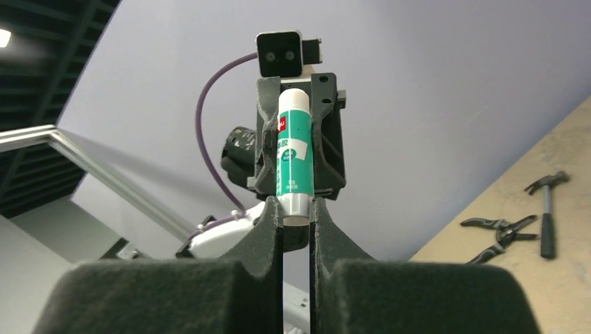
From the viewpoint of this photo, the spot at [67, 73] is 244.5 cm away.
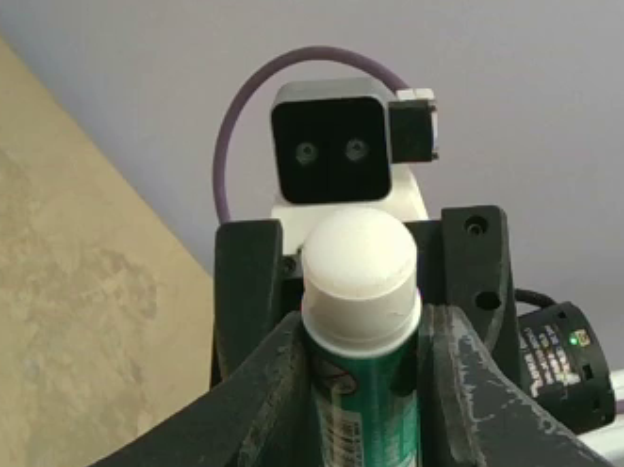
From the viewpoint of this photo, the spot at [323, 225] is 12.3 cm away.
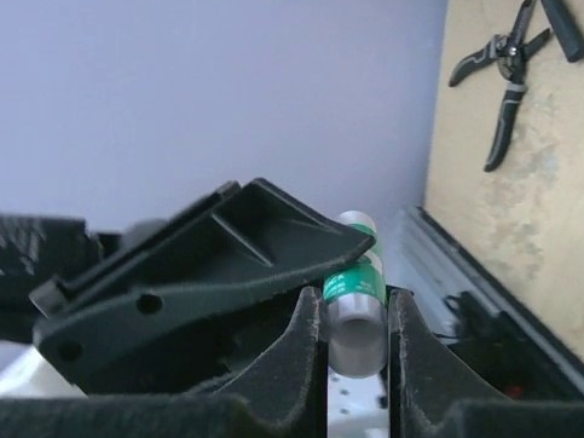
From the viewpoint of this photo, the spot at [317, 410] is 8.4 cm away.
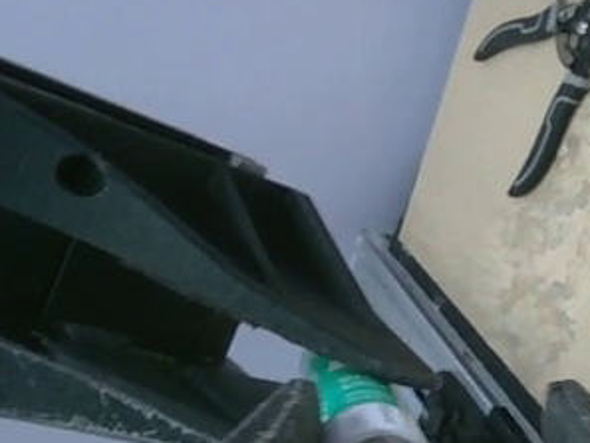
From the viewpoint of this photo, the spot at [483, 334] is 64.4 cm away.
